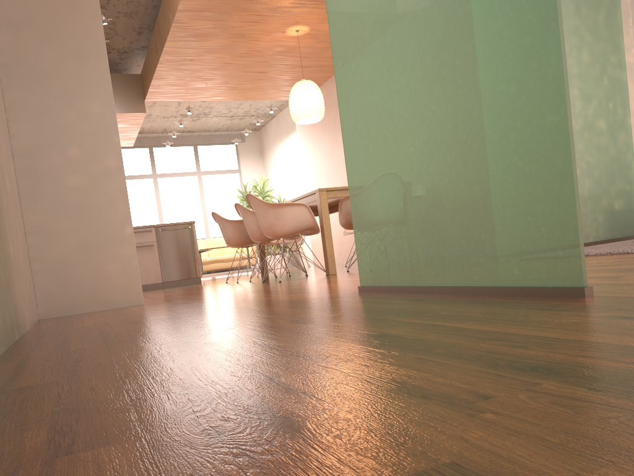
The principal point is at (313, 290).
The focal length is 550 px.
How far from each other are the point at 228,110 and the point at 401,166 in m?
9.91

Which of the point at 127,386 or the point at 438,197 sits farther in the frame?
the point at 438,197

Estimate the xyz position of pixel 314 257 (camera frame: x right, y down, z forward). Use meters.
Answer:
(0.02, -0.60, 9.68)

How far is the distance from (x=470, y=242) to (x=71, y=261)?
3046mm

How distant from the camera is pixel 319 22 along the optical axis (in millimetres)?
6151

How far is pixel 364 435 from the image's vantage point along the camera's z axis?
2.04 feet

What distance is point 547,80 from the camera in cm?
153

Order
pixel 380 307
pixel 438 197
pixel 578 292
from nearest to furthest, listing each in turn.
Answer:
pixel 578 292
pixel 380 307
pixel 438 197

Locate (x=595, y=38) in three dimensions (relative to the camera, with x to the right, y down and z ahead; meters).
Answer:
(2.30, -2.05, 4.44)

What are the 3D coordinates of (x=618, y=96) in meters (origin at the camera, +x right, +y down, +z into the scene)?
(2.55, -1.62, 4.56)

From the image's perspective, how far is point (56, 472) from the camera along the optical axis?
24.8 inches

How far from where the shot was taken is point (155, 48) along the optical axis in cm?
676

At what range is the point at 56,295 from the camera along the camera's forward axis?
389 cm

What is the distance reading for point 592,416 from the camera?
0.59 m

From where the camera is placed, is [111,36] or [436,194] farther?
[111,36]

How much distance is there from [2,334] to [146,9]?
5.85 metres

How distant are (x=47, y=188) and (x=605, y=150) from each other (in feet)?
14.3

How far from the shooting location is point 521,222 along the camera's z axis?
1.69 metres

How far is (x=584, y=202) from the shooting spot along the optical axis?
174 inches

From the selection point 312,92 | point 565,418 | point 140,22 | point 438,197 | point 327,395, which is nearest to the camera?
point 565,418

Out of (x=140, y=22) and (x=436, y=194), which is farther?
(x=140, y=22)

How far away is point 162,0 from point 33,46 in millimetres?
2669

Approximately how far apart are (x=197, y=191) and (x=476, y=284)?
11655mm
